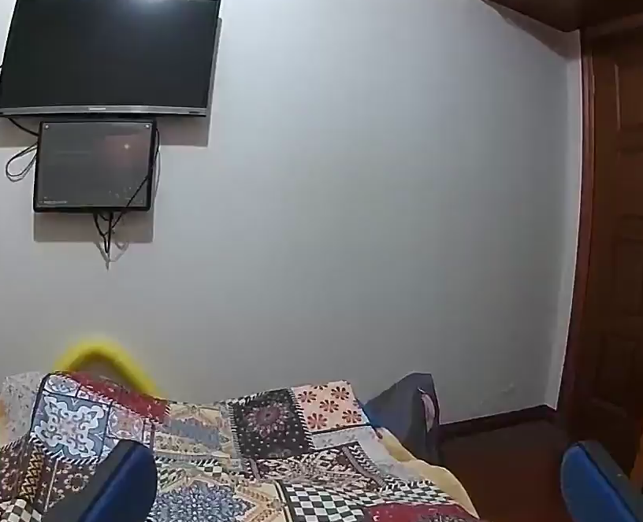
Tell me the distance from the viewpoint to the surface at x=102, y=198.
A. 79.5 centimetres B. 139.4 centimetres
B
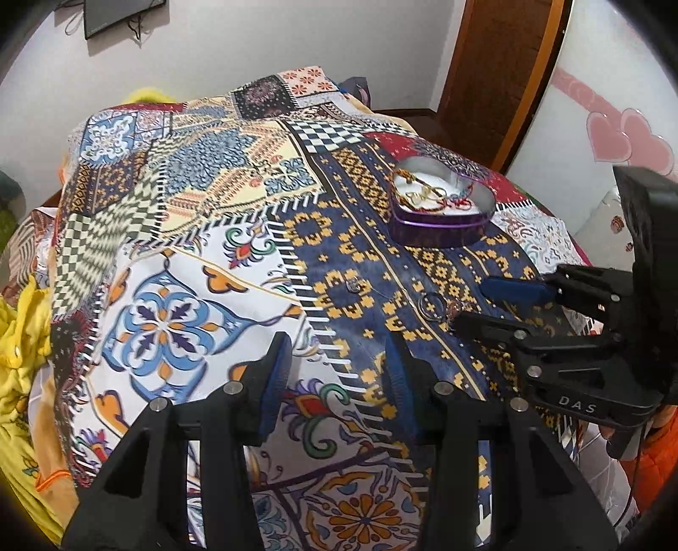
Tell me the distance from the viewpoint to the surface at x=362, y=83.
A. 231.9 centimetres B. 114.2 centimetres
B
